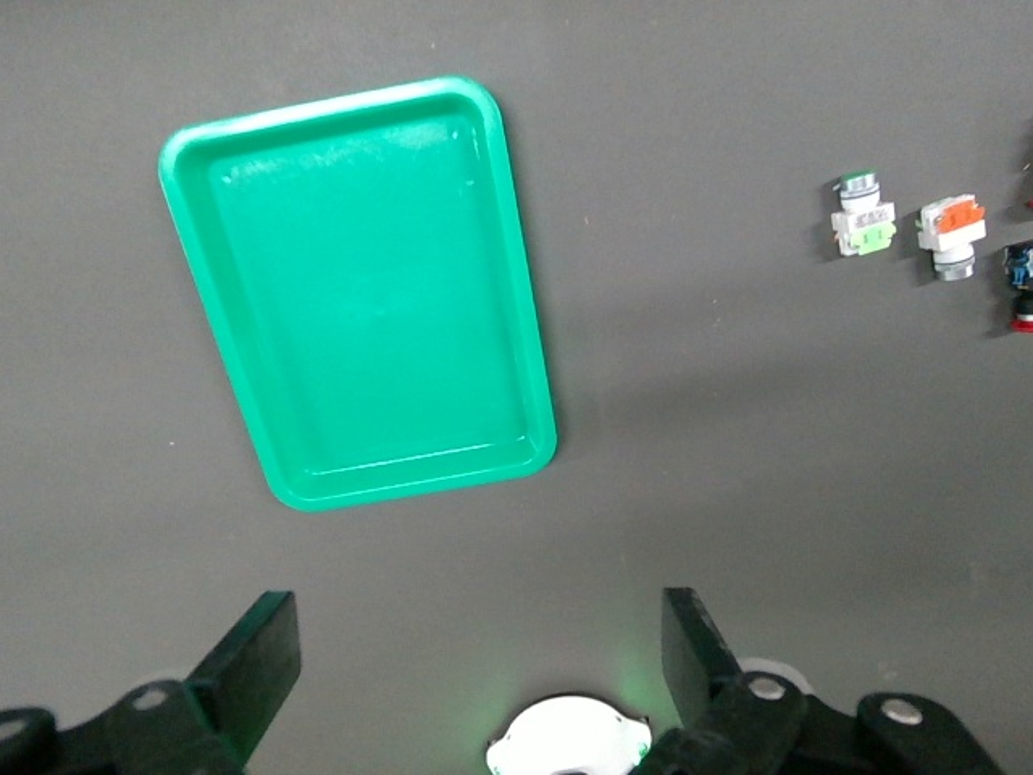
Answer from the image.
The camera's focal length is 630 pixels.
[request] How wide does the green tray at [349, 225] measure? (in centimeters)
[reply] 26.1
